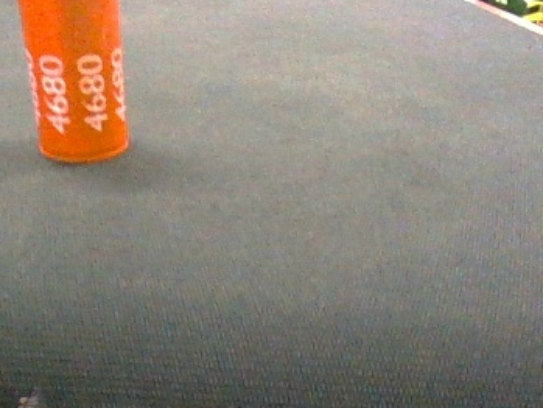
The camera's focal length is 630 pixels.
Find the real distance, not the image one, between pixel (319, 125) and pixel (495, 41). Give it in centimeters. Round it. about 38 cm
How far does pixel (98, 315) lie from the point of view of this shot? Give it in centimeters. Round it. about 20 cm
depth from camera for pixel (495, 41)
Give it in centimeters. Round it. about 69 cm
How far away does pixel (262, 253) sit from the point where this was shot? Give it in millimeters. about 234 mm
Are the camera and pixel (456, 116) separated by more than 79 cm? no
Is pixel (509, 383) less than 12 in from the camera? yes
